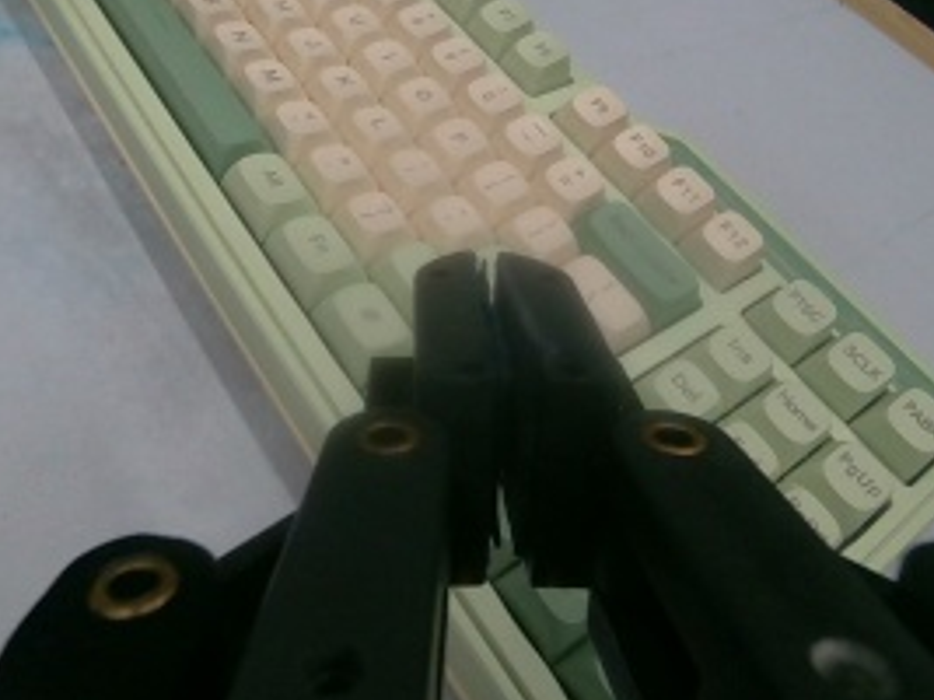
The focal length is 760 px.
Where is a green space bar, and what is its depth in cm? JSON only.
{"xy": [187, 78], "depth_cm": 21.1}
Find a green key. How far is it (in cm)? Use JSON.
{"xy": [613, 236], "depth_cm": 20.4}
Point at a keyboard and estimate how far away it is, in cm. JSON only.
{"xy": [362, 127], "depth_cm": 21.3}
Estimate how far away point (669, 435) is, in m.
0.07
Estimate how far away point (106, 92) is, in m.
0.22
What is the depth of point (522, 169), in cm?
21.8
